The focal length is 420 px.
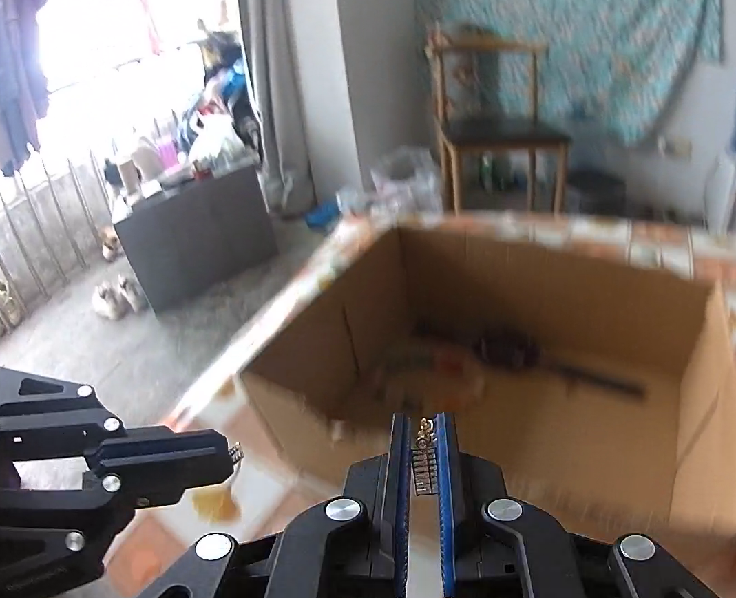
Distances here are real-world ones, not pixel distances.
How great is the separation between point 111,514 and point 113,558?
247 millimetres

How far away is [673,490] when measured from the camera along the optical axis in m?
0.229

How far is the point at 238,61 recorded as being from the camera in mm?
1762

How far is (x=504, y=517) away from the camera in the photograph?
70mm

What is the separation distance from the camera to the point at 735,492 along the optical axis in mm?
128

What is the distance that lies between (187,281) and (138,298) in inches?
11.73

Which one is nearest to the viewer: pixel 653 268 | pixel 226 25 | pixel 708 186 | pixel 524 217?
pixel 653 268

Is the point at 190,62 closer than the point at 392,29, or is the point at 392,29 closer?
the point at 392,29

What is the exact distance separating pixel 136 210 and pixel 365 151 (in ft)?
3.126

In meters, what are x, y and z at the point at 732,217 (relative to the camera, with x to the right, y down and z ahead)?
(1.408, -0.359, 1.186)

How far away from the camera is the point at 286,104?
1677 mm

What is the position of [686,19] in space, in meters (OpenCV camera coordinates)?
(1.190, -1.164, 1.043)

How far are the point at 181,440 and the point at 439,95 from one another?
1.524 m

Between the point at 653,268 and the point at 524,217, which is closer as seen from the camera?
the point at 653,268

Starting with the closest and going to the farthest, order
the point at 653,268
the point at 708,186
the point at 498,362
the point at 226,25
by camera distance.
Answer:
the point at 653,268
the point at 498,362
the point at 708,186
the point at 226,25

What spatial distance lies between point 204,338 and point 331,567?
1397mm

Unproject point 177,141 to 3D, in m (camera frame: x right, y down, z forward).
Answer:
(-0.823, -0.668, 1.587)

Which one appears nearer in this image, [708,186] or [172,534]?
[172,534]

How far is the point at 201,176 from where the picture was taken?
1388 mm

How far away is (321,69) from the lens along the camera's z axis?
154.1cm

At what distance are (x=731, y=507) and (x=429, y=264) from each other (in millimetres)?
322

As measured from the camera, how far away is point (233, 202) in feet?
4.781

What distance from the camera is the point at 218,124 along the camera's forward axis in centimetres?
153.1
